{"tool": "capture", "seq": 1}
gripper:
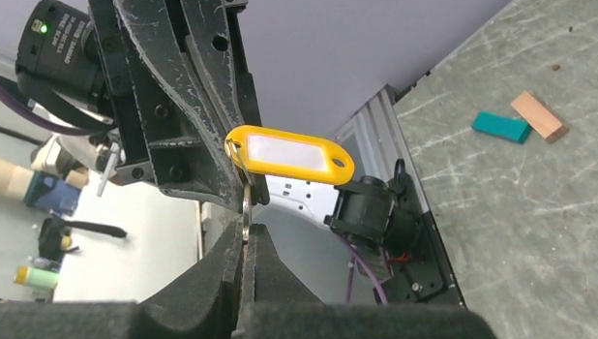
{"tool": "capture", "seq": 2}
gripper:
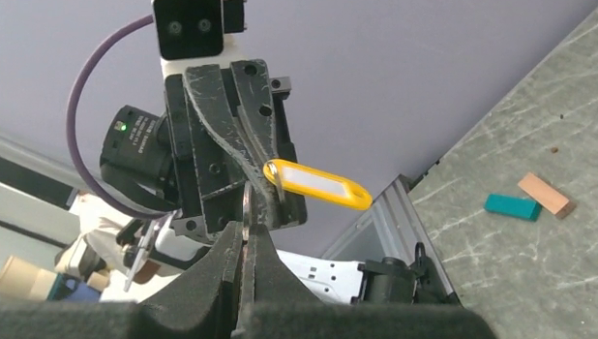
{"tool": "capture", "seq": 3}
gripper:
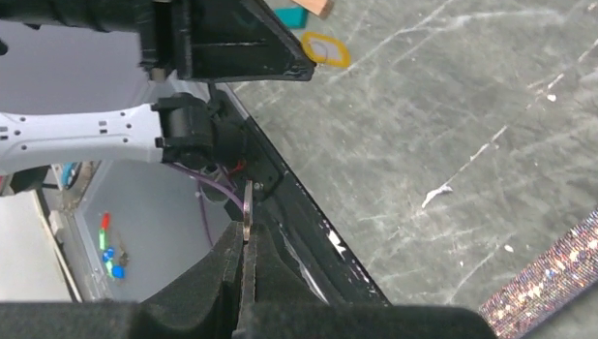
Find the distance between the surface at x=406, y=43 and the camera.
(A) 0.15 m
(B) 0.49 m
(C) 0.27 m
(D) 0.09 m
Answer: B
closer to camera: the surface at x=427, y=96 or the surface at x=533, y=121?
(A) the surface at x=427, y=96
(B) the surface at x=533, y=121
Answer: B
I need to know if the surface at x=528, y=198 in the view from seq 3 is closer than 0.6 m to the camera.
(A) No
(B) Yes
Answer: B
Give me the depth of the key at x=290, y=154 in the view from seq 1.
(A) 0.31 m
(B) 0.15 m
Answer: B
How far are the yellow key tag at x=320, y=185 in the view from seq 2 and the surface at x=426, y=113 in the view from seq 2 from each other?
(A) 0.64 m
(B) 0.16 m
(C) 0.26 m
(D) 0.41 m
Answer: A
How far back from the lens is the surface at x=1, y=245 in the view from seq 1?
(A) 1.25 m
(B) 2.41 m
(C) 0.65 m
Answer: B
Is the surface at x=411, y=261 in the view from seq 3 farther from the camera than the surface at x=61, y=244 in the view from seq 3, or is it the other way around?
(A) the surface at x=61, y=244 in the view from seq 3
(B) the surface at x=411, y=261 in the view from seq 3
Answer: A
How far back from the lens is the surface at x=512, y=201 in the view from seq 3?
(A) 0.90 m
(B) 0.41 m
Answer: B
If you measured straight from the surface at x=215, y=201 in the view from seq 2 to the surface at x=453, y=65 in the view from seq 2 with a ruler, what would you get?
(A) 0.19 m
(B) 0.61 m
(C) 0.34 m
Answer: B
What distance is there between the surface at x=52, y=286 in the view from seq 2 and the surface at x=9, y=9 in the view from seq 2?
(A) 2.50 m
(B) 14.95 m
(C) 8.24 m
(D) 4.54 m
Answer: A
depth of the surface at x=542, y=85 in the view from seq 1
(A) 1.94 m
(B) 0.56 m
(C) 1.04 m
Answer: B
